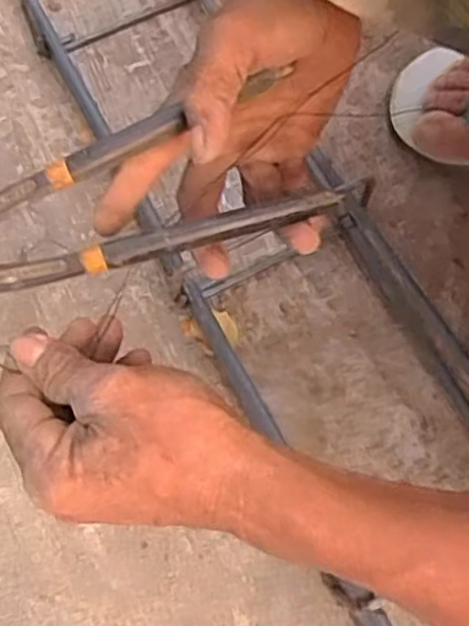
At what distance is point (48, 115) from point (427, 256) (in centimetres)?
31.6

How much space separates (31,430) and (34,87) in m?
0.383

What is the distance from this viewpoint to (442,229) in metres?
0.558

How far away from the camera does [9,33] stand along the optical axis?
1.993 feet

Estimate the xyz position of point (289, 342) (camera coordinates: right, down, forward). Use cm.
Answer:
(3.9, 2.1, 53.8)

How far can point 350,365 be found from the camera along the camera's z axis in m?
0.536

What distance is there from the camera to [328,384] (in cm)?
53.0

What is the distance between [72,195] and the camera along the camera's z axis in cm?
56.6

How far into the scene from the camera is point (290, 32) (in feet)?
1.077

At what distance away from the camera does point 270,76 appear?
0.348 metres

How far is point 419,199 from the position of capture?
0.566m

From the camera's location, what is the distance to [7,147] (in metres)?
0.578

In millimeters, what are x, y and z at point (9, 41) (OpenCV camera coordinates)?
(-189, -227, 604)

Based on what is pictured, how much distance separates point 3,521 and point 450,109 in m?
0.426

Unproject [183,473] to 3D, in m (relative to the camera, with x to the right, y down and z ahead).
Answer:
(-0.020, 0.060, 0.281)
